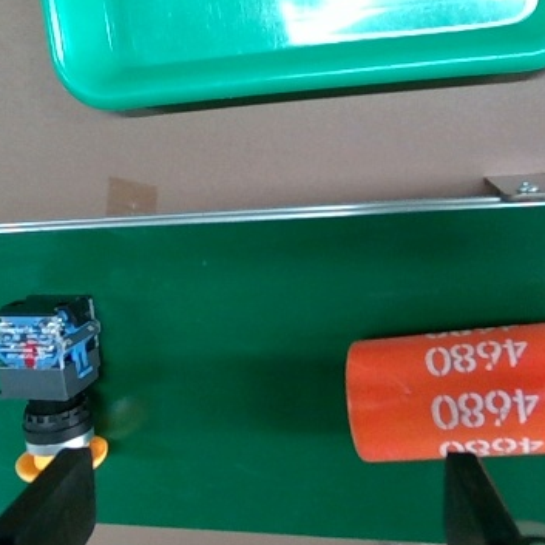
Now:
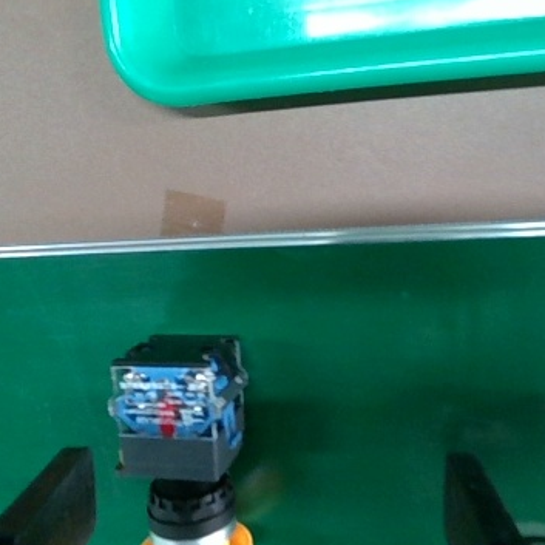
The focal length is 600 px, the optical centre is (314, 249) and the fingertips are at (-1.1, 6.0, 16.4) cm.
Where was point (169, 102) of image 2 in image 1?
[104, 107]
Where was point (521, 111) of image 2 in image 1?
[390, 112]
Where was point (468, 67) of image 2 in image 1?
[337, 78]
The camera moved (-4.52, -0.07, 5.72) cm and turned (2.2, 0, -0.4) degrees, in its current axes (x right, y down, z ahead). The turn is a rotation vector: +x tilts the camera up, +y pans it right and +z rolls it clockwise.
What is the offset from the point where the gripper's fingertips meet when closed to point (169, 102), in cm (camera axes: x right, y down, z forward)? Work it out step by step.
Match in image 1: (104, 107)
Lens distortion: small
With the camera's turn undone = (104, 107) rotated by (-2.2, 0, 0.4) degrees = (107, 130)
Shift in x = 107 - 169 = -62 px
Pixels from centre = 107 - 314 = -207 px
Depth = (focal length · move right - pixels from centre · move ahead) / shift = (600 · (-4.52) - (-207) · 5.72) / (-62) = (-2712 - (-1184.04)) / (-62) = -1527.96 / (-62) = 24.6 cm
Right of the camera = (x - centre x) · depth / focal length = (169 - 314) · 24.6 / 600 = -5.9 cm
Down from the camera = (y - centre y) · depth / focal length = (102 - 249) · 24.6 / 600 = -6.0 cm
Offset = (right, down, depth) - fingertips = (-5.9, -6.0, 24.6) - (-1.1, 6.0, 16.4) = (-4.8, -12.0, 8.2) cm
If I closed now, would that point be between the fingertips? no
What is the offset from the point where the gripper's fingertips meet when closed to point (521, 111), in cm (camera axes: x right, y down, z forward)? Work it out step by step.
Match in image 1: (390, 112)
Lens distortion: small
With the camera's turn undone = (390, 112) rotated by (-2.2, 0, 0.4) degrees = (390, 137)
Shift in x = 390 - 521 = -131 px
Pixels from centre = 390 - 314 = 76 px
Depth = (focal length · move right - pixels from centre · move ahead) / shift = (600 · (-4.52) - 76 · 5.72) / (-131) = (-2712 - 434.72) / (-131) = -3146.72 / (-131) = 24.0 cm
Right of the camera = (x - centre x) · depth / focal length = (521 - 314) · 24.0 / 600 = 8.3 cm
Down from the camera = (y - centre y) · depth / focal length = (111 - 249) · 24.0 / 600 = -5.5 cm
Offset = (right, down, depth) - fingertips = (8.3, -5.5, 24.0) - (-1.1, 6.0, 16.4) = (9.4, -11.5, 7.6) cm
If I closed now, would that point be between the fingertips? no
